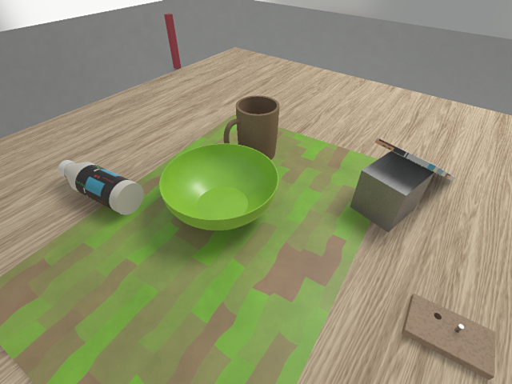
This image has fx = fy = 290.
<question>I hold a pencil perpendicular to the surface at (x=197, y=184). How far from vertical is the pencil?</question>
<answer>Approximately 34 deg.</answer>
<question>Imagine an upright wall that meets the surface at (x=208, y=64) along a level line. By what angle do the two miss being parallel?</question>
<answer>Approximately 90 deg.</answer>
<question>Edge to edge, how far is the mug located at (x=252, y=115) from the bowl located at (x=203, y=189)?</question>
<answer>Approximately 1.9 centimeters.</answer>
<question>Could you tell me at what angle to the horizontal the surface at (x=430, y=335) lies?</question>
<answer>Approximately 0 deg.</answer>
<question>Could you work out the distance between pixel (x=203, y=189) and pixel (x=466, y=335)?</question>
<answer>Approximately 40.6 centimeters.</answer>
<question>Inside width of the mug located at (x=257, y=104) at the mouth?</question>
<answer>Approximately 7.0 centimeters.</answer>
